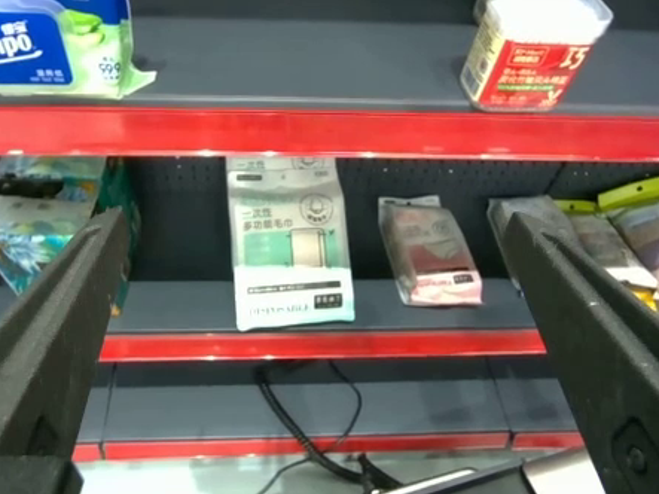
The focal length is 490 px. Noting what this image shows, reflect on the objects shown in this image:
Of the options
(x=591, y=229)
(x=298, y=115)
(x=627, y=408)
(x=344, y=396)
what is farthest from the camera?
(x=344, y=396)

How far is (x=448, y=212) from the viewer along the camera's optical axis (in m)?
0.853

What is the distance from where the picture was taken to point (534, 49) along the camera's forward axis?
0.385m

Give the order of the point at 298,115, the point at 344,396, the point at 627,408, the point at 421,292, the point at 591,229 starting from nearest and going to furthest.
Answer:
1. the point at 627,408
2. the point at 298,115
3. the point at 421,292
4. the point at 591,229
5. the point at 344,396

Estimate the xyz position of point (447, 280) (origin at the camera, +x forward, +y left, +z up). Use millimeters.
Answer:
(771, -180, -53)

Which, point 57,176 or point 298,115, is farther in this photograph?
point 57,176

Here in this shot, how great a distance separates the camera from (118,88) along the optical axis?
36.7 centimetres

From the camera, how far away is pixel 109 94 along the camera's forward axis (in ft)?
1.212

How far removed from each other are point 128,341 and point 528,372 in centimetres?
91.7

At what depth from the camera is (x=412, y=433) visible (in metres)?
1.067

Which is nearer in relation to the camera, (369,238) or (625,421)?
(625,421)

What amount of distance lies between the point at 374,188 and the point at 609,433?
790 mm

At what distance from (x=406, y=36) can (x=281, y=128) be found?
182mm

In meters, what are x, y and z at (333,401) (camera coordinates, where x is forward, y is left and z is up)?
(1.071, -0.008, -0.341)

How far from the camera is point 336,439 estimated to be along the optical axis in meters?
1.033

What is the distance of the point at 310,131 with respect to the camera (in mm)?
403

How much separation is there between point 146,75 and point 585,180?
2.697 feet

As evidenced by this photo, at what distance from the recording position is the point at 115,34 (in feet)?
1.098

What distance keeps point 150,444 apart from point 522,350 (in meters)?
0.744

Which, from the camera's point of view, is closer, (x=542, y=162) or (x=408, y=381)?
(x=542, y=162)

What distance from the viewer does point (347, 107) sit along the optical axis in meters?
0.405

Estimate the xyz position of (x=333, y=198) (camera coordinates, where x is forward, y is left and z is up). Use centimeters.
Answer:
(74.5, -0.5, 7.3)

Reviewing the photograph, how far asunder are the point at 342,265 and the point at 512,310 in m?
0.291
